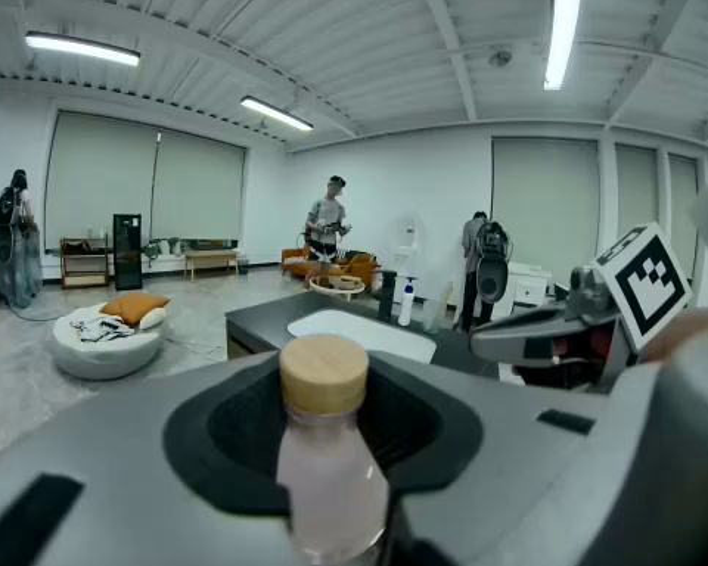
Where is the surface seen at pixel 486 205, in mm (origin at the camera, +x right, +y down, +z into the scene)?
(1772, -958, 2680)

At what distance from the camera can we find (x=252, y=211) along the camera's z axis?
387.8cm

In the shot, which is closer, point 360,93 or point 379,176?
point 360,93

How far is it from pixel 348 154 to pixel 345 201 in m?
0.86

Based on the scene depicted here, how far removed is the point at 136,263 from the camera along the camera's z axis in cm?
207.6

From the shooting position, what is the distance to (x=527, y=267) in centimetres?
234.8

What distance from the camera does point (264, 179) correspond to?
12.716ft

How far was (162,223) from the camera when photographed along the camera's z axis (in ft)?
8.91

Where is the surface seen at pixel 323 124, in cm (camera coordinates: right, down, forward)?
(-44.6, -265.5, 314.2)

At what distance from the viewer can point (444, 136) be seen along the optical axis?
8.916 feet

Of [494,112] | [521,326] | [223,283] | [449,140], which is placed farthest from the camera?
[223,283]

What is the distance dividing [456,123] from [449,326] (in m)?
2.62

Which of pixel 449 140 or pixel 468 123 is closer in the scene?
pixel 468 123

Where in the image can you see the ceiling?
[332,3]

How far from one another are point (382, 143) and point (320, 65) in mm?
1725

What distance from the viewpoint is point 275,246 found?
4537mm

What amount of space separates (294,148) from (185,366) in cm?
432.1

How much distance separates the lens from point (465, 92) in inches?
69.08
